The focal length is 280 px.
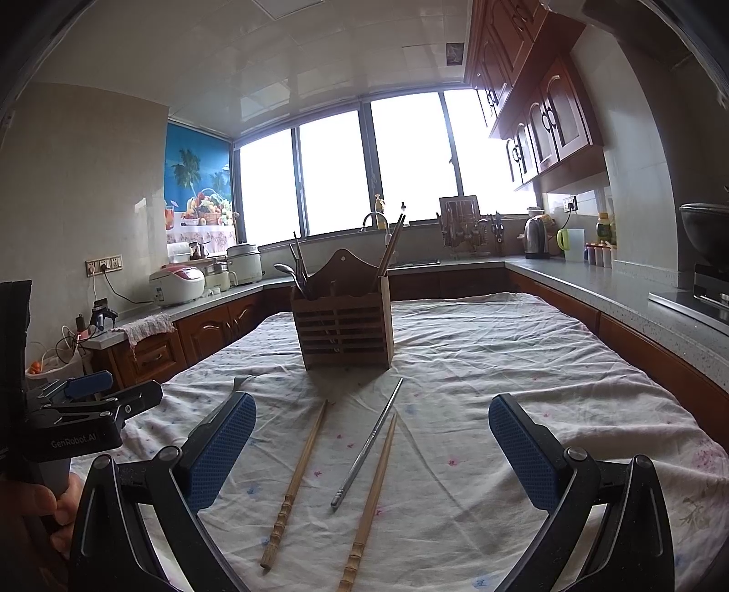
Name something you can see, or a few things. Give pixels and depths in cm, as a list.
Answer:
- kettle (535,236): 129.5 cm
- metal chopstick (367,442): 25.3 cm

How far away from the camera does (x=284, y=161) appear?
7.288 feet

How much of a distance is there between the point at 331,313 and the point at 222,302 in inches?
45.25

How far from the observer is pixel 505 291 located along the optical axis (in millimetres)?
1338

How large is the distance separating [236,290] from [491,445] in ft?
5.35

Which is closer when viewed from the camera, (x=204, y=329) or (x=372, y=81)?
(x=204, y=329)

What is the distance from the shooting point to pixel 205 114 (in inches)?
62.96

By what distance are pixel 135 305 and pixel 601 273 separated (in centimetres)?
220.9

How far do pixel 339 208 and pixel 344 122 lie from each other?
2.676 feet

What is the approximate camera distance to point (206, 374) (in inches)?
17.91

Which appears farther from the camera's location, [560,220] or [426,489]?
[560,220]

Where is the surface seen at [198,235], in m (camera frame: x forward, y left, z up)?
(1.903, 1.387, 0.622)

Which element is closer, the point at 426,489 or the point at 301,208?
the point at 426,489

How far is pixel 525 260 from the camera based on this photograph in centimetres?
128.6

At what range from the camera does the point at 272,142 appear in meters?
2.20

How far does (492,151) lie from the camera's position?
1.81 metres

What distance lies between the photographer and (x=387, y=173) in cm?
206.7

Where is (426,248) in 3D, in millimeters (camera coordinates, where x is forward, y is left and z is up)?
(1932, -395, 455)
